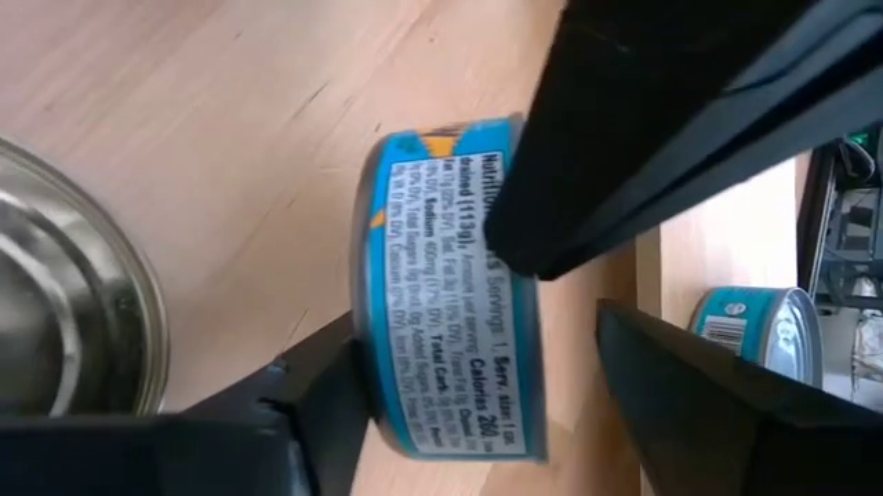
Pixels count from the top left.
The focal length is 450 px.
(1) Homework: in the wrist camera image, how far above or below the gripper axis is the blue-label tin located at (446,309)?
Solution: Up: 1.8 centimetres
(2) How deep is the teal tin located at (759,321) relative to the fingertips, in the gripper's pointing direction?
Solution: 7.7 centimetres
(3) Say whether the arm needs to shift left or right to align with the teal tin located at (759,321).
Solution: Right
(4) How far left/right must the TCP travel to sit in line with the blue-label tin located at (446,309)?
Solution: Left: 0.9 centimetres
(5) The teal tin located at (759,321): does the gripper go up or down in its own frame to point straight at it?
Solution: Down
